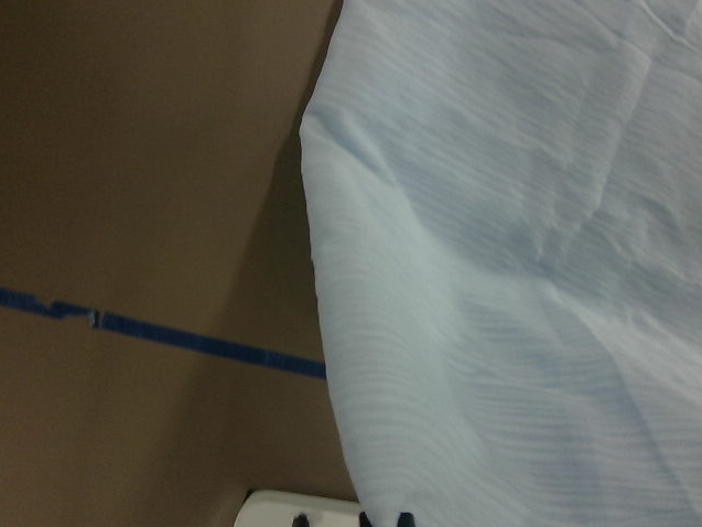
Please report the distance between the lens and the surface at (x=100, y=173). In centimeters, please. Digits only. 28.8
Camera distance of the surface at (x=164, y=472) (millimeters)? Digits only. 307
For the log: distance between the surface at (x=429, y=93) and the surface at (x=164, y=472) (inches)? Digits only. 10.9
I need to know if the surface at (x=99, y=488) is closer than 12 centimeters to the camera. Nope.
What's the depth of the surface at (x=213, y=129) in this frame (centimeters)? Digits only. 29.7
